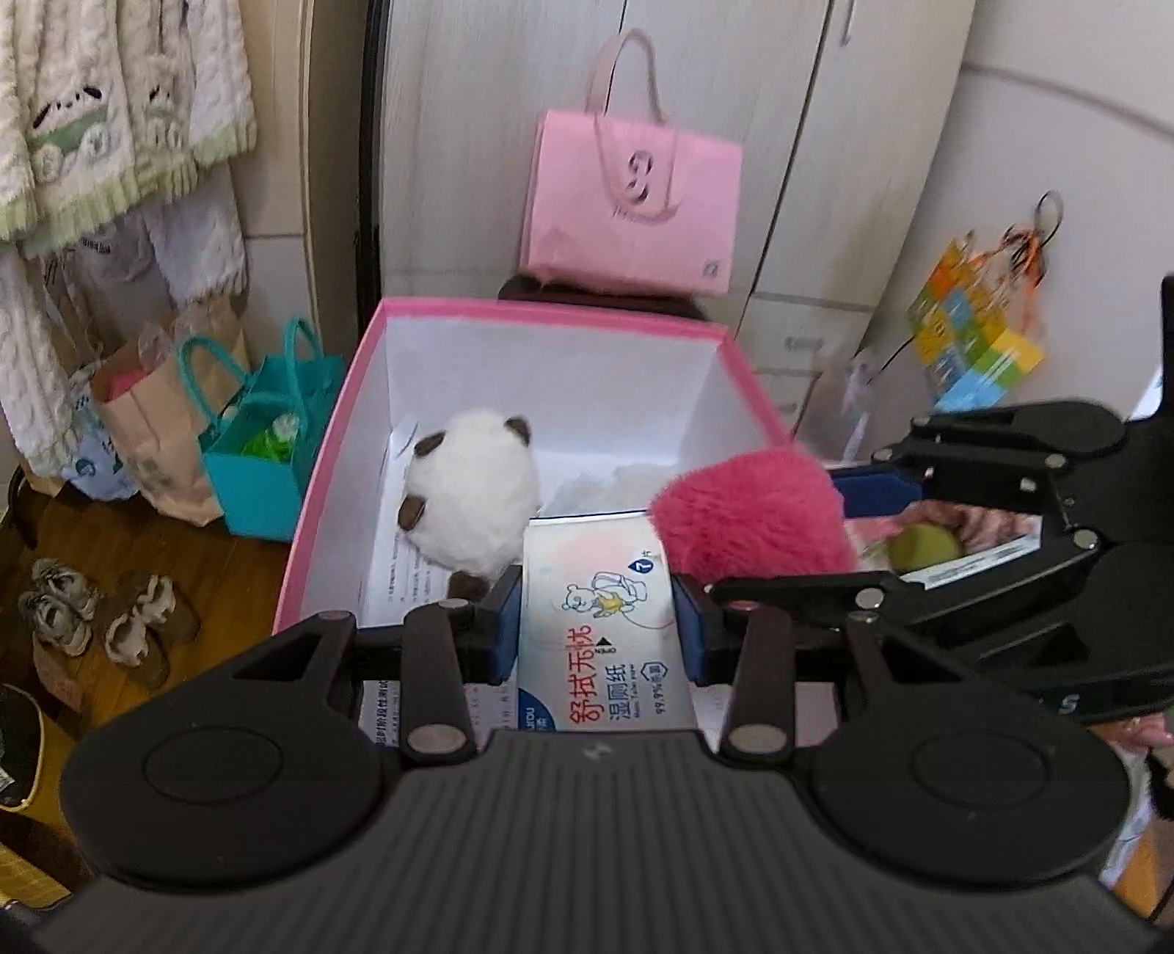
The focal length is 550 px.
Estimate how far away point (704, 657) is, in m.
0.10
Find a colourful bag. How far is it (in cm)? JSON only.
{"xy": [258, 492], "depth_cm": 71.8}
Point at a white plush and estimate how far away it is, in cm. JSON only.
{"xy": [475, 481], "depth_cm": 24.3}
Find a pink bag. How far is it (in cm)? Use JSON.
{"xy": [633, 207], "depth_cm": 73.6}
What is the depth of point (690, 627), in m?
0.12
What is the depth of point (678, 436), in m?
0.35
